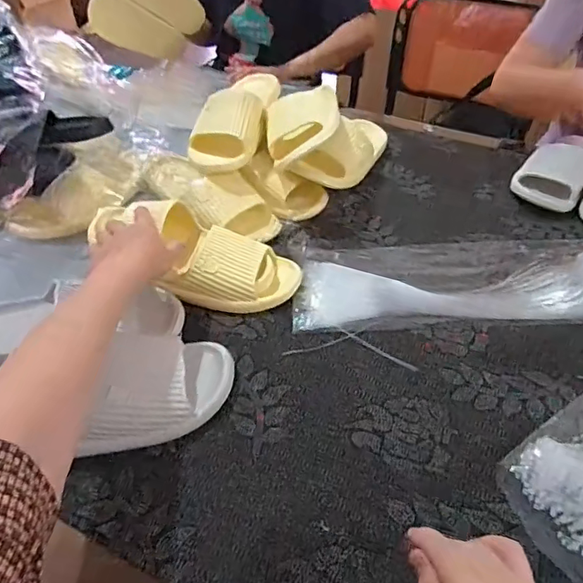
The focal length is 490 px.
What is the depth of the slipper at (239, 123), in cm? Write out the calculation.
Opposite edges: (255, 74), (211, 173)
Physical size across the line of sight ≈ 17.3 cm
Apparent size = sqrt((255 - 211)^2 + (173 - 74)^2) = 108 px
Distance from the camera = focal length * physical size / apparent size = 490 * 17.3 / 108 = 78.5 cm
